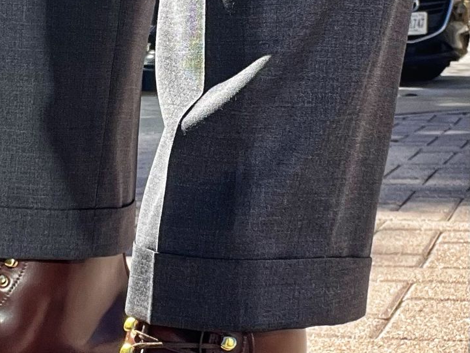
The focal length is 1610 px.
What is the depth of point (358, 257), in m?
1.161
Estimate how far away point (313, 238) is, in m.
1.123
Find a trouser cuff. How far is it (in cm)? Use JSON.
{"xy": [246, 291], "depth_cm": 110.9}
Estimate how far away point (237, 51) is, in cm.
107.8
